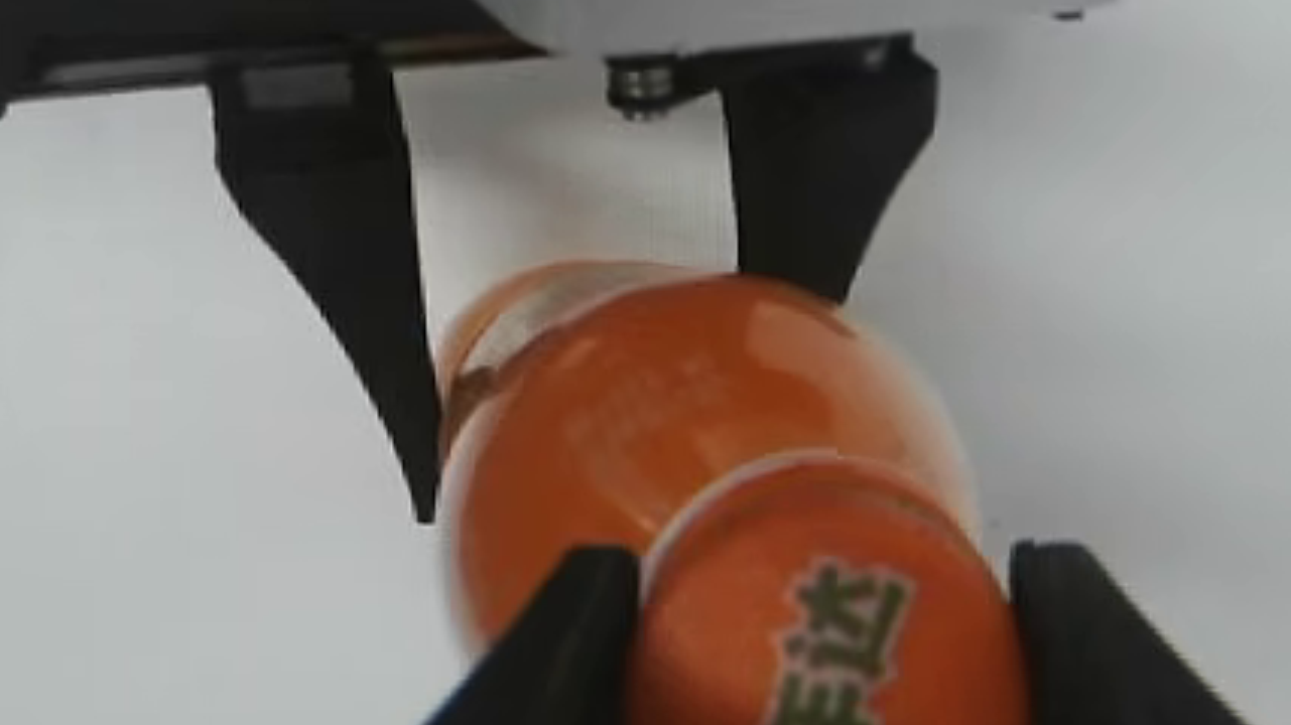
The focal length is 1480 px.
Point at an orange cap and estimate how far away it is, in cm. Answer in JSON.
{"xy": [826, 675], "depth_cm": 9.4}
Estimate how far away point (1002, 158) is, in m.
0.36
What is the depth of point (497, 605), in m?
0.15
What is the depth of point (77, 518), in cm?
31.3
